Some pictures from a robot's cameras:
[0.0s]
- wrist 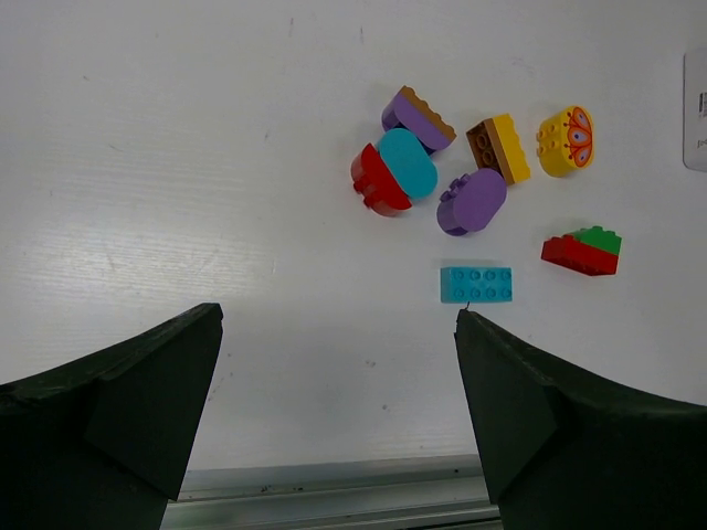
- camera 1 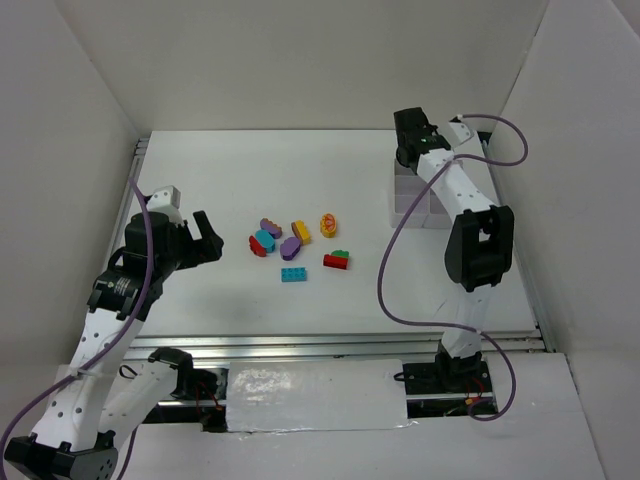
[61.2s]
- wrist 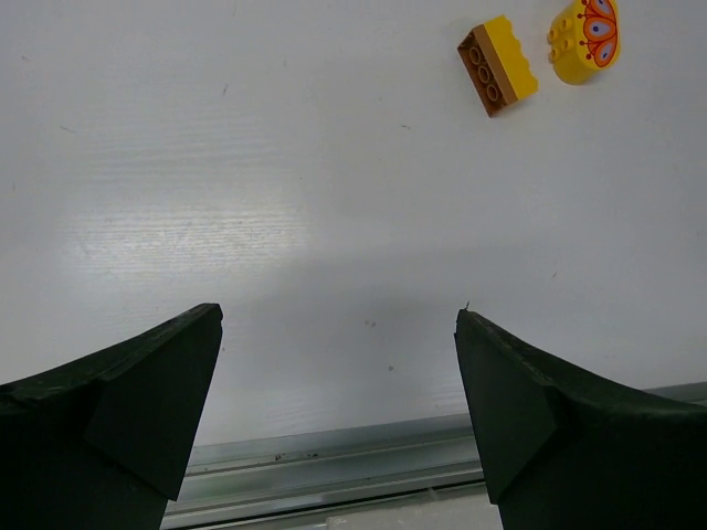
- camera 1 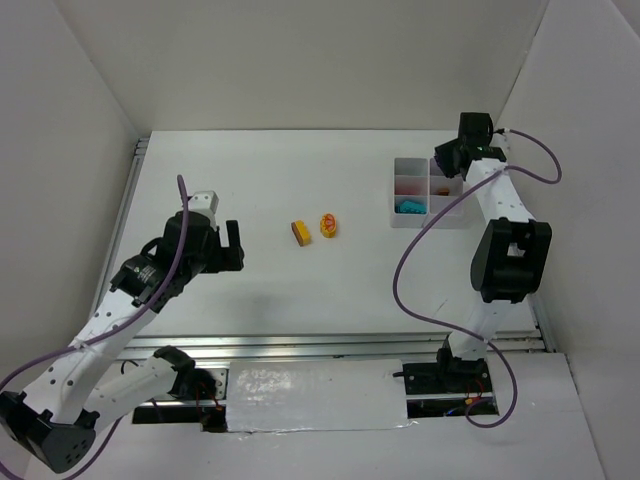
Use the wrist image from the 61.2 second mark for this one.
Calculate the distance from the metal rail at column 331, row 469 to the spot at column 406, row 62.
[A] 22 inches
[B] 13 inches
[B]
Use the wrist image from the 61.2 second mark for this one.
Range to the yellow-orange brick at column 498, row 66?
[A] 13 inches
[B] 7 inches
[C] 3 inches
[A]
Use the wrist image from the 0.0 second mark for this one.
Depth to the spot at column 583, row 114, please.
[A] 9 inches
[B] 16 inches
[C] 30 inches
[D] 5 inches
[B]
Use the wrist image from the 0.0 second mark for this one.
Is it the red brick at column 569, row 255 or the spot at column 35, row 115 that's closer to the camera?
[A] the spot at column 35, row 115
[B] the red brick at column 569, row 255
[A]
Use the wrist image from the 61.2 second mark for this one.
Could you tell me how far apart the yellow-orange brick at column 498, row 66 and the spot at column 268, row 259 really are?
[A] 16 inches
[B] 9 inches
[B]
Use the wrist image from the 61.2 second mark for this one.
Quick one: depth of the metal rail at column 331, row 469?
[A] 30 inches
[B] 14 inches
[B]
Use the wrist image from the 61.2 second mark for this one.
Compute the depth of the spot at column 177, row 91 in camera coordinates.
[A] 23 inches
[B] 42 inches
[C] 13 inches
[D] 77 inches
[C]
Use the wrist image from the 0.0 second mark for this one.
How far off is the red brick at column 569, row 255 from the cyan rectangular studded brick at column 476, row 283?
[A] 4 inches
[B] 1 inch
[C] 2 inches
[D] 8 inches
[A]
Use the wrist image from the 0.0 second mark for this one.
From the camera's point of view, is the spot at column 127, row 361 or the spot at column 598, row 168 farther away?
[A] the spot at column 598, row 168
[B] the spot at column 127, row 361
[A]
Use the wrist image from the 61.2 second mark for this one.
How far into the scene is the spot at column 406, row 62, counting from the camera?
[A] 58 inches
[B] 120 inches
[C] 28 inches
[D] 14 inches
[D]
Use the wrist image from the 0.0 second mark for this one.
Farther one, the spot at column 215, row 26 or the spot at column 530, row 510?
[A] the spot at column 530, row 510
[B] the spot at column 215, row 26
[B]
